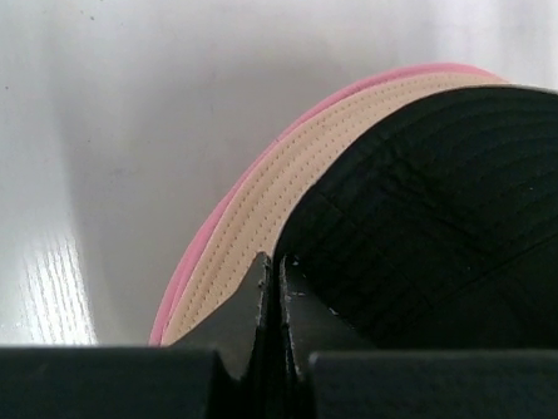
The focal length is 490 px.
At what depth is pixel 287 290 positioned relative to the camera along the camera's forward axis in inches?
4.33

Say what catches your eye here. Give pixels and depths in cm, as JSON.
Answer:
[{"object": "black hat", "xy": [488, 212], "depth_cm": 16.5}, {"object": "beige brim", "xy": [289, 181], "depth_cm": 14.8}]

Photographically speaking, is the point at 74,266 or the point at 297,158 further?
the point at 74,266

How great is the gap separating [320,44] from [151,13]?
0.117m

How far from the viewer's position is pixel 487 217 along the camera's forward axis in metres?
0.165

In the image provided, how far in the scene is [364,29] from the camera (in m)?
0.351

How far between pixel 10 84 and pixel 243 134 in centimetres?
13.6

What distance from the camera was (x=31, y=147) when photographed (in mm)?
262

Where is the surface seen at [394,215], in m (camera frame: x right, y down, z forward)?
(0.037, 0.002, 0.157)

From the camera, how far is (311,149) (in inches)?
5.98

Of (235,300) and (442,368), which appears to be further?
(235,300)

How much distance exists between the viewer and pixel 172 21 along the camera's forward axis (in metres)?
0.287

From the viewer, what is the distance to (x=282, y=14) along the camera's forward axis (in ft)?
1.051

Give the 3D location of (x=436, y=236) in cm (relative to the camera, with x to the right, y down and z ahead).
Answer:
(5.2, 0.9, 16.2)

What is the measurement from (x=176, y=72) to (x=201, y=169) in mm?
61

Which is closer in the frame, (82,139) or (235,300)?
(235,300)

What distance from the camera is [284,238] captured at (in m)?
0.143

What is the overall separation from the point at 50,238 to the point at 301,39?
0.665 feet
